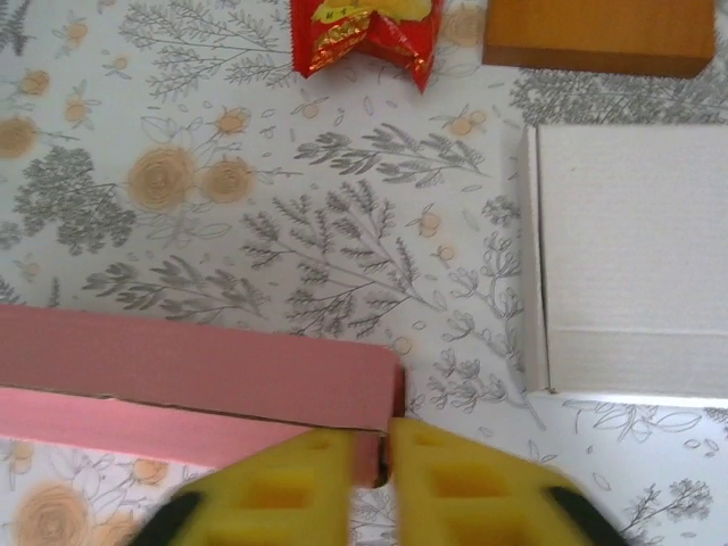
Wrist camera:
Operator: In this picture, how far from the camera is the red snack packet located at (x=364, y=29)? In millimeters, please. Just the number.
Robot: 231
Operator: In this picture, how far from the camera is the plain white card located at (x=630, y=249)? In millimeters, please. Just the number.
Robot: 202
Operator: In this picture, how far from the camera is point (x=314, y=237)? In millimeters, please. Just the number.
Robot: 249
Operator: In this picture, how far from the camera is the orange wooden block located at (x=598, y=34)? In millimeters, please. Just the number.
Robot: 242
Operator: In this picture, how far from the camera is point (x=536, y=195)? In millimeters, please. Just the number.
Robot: 212
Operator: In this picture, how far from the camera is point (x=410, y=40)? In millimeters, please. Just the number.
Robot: 230
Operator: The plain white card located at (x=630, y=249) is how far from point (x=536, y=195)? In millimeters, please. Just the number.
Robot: 49
